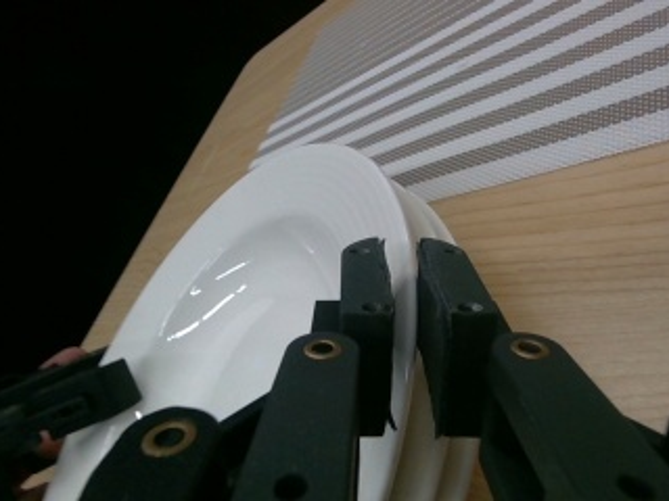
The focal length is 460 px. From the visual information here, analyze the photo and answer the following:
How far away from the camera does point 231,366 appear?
0.220m

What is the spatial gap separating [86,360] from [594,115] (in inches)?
10.65

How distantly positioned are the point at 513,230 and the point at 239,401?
137mm

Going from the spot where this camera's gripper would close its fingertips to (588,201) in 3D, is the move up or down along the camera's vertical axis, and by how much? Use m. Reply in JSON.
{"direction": "up", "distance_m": 0.024}

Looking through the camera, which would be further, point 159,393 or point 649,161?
point 159,393

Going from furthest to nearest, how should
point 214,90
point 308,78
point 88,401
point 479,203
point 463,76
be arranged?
point 214,90, point 308,78, point 463,76, point 88,401, point 479,203

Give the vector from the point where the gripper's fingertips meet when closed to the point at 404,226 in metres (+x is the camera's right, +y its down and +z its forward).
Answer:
(0.002, -0.012, 0.001)

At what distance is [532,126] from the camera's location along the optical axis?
0.191 m

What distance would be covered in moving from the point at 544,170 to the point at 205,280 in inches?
6.55

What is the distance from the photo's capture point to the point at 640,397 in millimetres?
113

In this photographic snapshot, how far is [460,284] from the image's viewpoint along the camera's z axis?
3.25 inches

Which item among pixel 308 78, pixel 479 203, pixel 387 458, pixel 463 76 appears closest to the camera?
pixel 387 458

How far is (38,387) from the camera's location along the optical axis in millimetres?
245

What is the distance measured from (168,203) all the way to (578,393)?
1.819 feet

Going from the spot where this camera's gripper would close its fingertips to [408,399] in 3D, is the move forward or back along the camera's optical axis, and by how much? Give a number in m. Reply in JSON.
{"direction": "back", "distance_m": 0.026}

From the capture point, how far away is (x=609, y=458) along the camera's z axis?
0.159 feet

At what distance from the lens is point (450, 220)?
19.8 centimetres

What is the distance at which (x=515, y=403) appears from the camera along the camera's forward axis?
0.060 metres

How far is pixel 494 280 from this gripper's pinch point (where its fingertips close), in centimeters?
6.8

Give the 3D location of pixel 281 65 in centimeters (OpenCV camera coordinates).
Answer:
(-6.1, -21.5, 53.3)

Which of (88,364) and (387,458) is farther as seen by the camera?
(88,364)

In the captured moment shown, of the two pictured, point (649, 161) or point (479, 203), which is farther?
point (479, 203)

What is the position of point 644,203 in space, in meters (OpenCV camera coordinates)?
(0.099, -0.015, 0.138)

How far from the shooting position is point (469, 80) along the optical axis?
0.801 feet

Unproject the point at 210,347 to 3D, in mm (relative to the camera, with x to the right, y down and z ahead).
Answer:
(-62, 49, 231)

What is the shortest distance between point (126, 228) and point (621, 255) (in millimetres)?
1207

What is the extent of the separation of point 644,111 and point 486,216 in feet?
0.219
